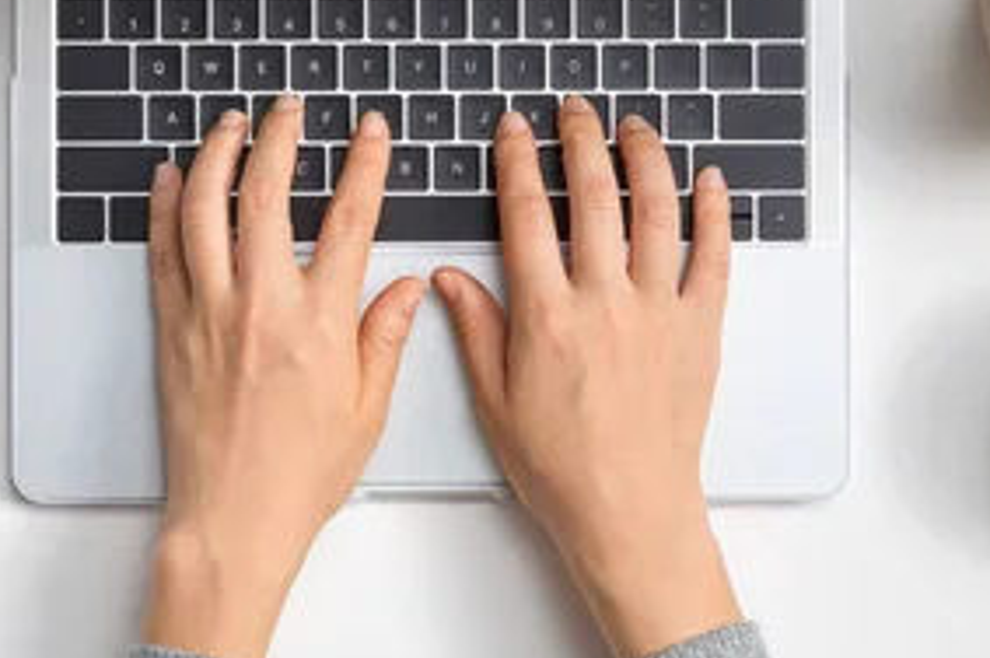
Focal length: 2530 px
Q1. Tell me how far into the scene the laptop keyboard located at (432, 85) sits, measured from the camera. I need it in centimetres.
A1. 91.7

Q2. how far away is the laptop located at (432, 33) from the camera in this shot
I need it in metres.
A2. 0.918

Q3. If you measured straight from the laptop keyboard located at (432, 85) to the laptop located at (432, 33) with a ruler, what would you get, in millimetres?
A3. 19

